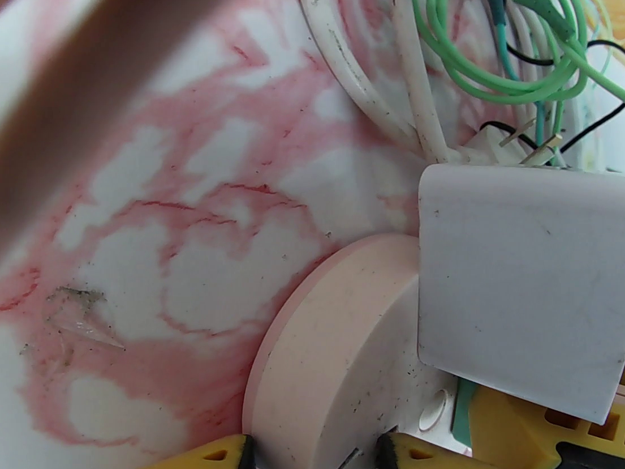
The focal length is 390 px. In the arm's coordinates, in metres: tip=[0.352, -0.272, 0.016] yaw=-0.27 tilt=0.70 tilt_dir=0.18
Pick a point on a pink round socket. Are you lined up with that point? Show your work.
Pink round socket: pixel (326, 354)
Where the gripper would land if lowered vertically: (294, 438)
Error right in the picture ≈ 0.003 m
Error up in the picture ≈ 0.027 m
Picture right, in the arm's axes = (cos(yaw), sin(yaw)) = (cos(-0.27), sin(-0.27)) = (0.964, -0.267)
Picture up, in the arm's axes = (-sin(yaw), cos(yaw)) = (0.267, 0.964)
Move = error right × picture right + error up × picture up = 0.003 × (0.964, -0.267) + 0.027 × (0.267, 0.964) = (0.010, 0.025) m
New position = tip + move = (0.352, -0.272) + (0.010, 0.025) = (0.362, -0.247) m
Distance to move = √(0.010² + 0.025²) = 0.027 m
Lined up (within 0.02 m)? 0.027 ≥ 0.02, so no
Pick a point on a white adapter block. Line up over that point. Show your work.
White adapter block: pixel (529, 288)
Where the gripper would land if lowered vertically: (294, 438)
Error right in the picture ≈ 0.024 m
Error up in the picture ≈ 0.045 m
Picture right, in the arm's axes = (cos(yaw), sin(yaw)) = (cos(-0.27), sin(-0.27)) = (0.964, -0.267)
Picture up, in the arm's axes = (-sin(yaw), cos(yaw)) = (0.267, 0.964)
Move = error right × picture right + error up × picture up = 0.024 × (0.964, -0.267) + 0.045 × (0.267, 0.964) = (0.035, 0.037) m
New position = tip + move = (0.352, -0.272) + (0.035, 0.037) = (0.387, -0.235) m
Distance to move = √(0.035² + 0.037²) = 0.051 m
Lined up before the move (within 0.02 m)? 0.051 ≥ 0.02, so no
